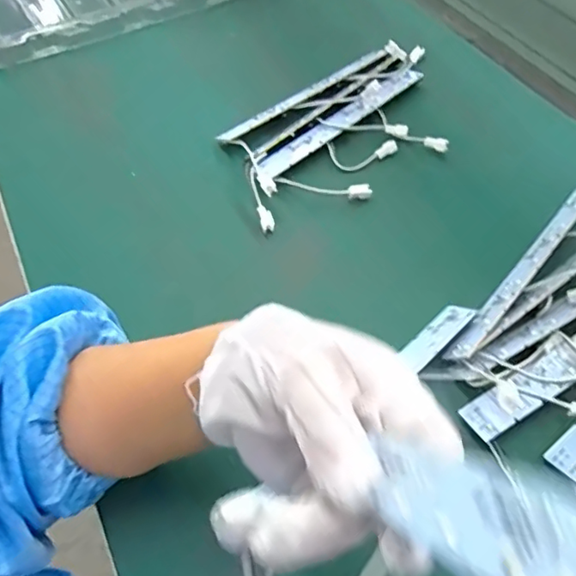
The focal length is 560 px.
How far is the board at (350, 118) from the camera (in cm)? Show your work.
Edge pixels: (260, 175), (416, 70)
Real size ≈ 16.4 cm
Apparent size = sqrt((416 - 260)^2 + (175 - 70)^2) = 188 px
Distance = focal length * real size / apparent size = 560 * 16.4 / 188 = 48.9 cm
